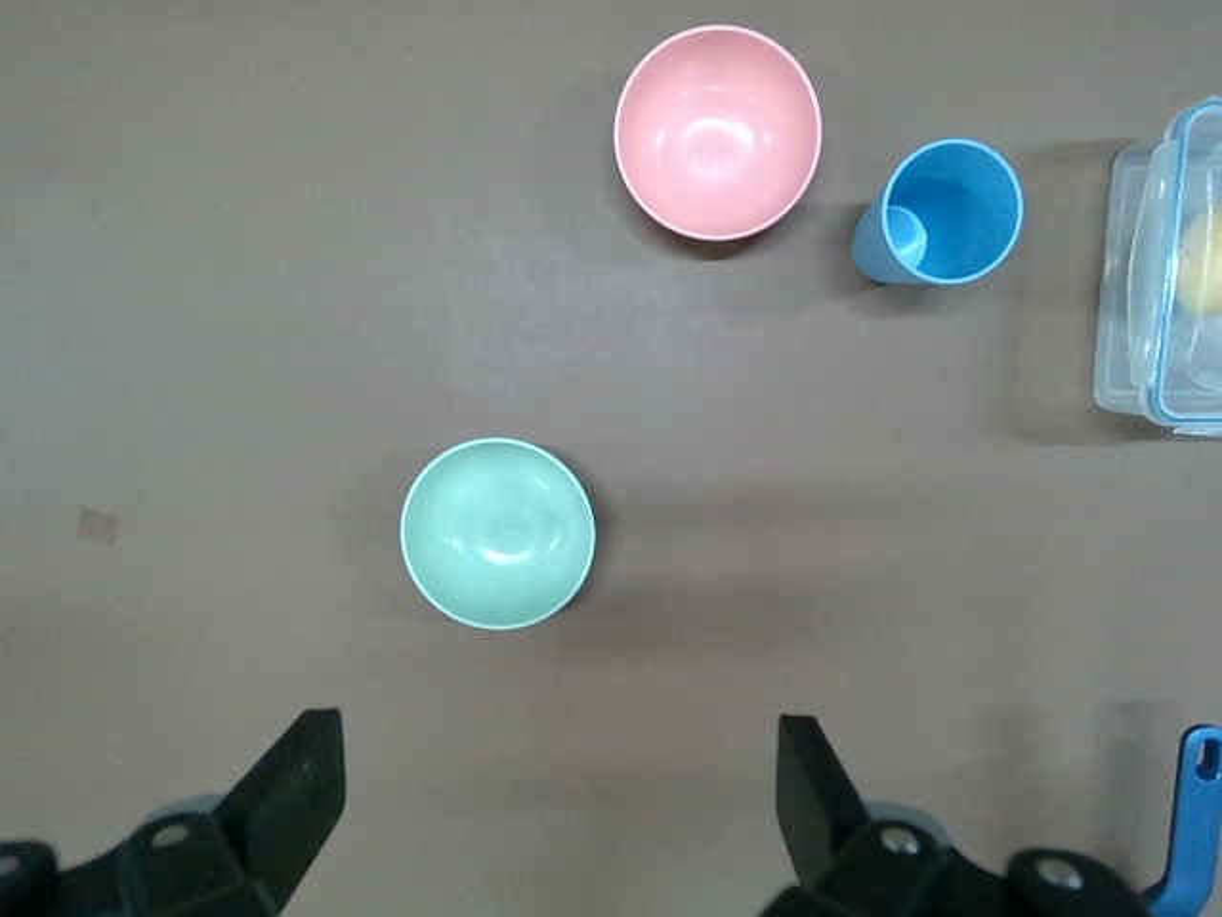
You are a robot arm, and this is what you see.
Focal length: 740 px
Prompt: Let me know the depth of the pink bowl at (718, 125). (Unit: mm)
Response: 516mm

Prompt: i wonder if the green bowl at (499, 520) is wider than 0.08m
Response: yes

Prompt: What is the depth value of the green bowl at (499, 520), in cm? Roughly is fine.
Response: 56cm

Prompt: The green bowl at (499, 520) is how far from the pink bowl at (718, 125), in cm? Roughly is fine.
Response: 33cm

